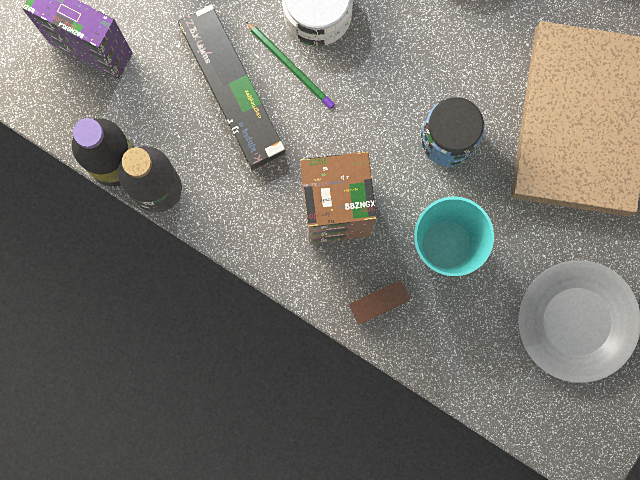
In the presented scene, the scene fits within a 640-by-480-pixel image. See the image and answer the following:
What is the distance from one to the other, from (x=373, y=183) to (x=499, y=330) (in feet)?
0.753

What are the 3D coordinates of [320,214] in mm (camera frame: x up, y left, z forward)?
(27, -1, 1781)

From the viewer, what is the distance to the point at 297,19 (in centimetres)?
190.9

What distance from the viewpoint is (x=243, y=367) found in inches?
105.87

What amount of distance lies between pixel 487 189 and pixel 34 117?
21.55 inches

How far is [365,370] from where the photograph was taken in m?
2.689

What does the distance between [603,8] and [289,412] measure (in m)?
0.959

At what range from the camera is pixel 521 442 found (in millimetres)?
1960

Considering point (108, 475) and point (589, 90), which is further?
point (108, 475)

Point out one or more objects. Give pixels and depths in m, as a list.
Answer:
- cup [454, 236]: 1.977 m
- bottle [100, 148]: 1.794 m

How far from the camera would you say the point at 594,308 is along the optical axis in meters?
1.970

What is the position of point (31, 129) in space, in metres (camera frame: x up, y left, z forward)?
(0.132, 0.344, 1.991)

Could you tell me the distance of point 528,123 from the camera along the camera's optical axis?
1.947 m

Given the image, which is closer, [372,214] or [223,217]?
[372,214]

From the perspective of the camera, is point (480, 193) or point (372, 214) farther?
point (480, 193)

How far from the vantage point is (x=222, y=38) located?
196.2 cm

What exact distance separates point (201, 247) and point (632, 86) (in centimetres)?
54.1

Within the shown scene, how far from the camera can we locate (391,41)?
2.002 m
